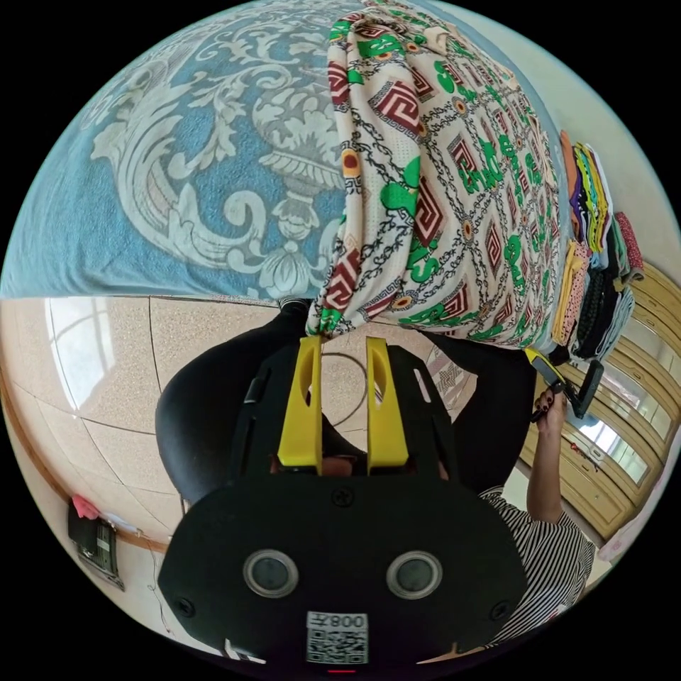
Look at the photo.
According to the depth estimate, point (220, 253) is 9 centimetres from the camera.
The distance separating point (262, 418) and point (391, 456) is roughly 5 centimetres.
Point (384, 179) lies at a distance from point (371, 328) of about 82 centimetres.
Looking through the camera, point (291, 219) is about 9 centimetres away.
